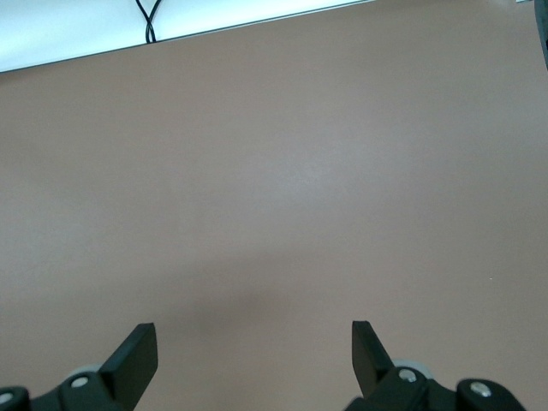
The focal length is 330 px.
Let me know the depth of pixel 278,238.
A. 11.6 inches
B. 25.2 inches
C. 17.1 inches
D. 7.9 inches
B. 25.2 inches
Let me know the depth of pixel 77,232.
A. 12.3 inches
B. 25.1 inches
B. 25.1 inches
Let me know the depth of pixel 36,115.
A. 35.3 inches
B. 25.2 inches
B. 25.2 inches
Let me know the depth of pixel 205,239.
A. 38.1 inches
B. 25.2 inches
B. 25.2 inches
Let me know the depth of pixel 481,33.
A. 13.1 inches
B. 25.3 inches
B. 25.3 inches
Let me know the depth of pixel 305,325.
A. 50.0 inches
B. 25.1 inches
B. 25.1 inches
